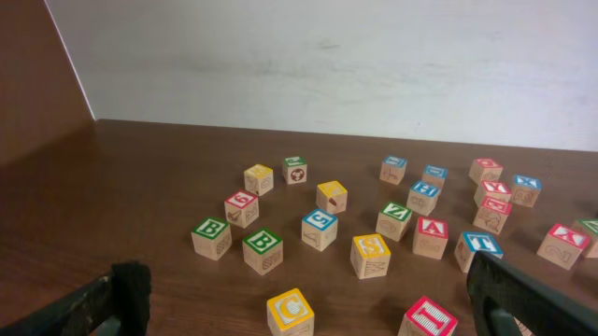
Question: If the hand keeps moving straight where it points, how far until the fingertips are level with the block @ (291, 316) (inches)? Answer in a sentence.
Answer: Along where the gripper points, the separation between its tips and the block @ (291, 316) is 3.6 in.

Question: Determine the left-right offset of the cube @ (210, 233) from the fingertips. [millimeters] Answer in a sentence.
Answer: Compared with the fingertips, the cube @ (210, 233) sits off to the side by 93 mm to the left.

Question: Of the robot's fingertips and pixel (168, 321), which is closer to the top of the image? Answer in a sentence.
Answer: The robot's fingertips are closer to the top edge than pixel (168, 321).

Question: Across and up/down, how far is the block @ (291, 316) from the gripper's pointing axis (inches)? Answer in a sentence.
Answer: The gripper should go 0.2 in to the left and 5.3 in down.

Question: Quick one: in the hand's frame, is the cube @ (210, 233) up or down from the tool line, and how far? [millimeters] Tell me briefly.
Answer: You'd move 129 mm down.

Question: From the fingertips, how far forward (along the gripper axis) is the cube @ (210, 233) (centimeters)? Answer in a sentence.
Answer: In the pointing direction, the distance still to close between the jaws and the cube @ (210, 233) is 18.5 cm.

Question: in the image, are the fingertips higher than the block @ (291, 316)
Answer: Yes.

